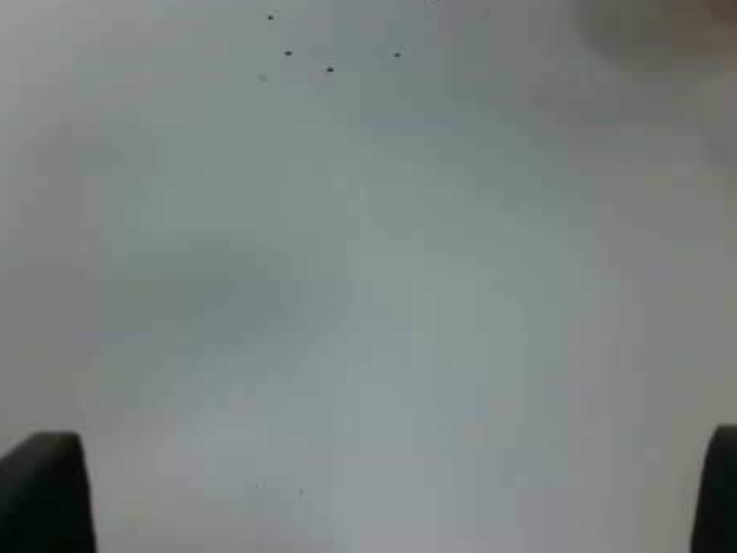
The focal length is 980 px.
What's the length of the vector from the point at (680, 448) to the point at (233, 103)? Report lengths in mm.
251
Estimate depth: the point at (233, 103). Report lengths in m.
0.466
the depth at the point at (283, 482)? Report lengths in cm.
36.9
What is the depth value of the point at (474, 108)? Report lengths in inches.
18.0
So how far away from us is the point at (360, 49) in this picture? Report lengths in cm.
48.0
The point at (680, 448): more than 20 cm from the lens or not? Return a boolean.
true
